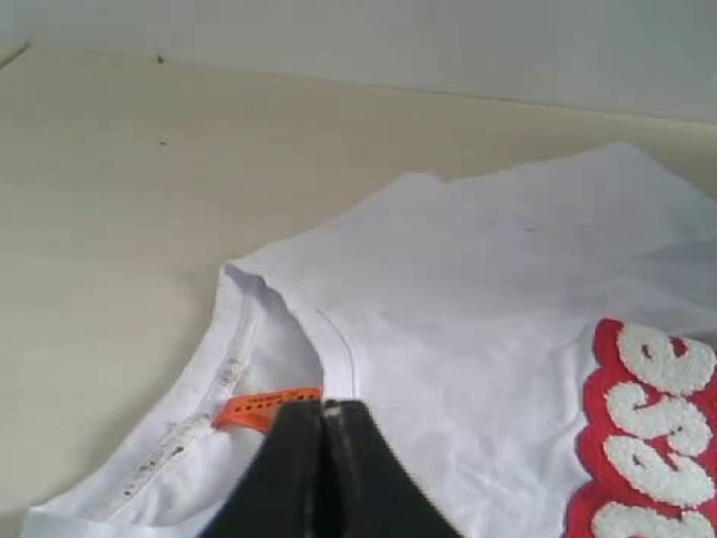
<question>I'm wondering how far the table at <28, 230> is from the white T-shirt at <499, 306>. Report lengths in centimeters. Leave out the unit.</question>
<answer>28.7</answer>
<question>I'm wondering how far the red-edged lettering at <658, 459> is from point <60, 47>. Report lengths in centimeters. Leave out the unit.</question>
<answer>61.2</answer>
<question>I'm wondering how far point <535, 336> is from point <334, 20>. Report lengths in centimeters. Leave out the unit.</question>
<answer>36.4</answer>
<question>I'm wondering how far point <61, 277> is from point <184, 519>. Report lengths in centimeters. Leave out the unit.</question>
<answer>18.6</answer>
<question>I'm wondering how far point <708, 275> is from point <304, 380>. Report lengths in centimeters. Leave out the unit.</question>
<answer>26.9</answer>
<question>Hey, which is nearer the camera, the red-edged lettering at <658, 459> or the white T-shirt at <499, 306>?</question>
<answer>red-edged lettering</answer>
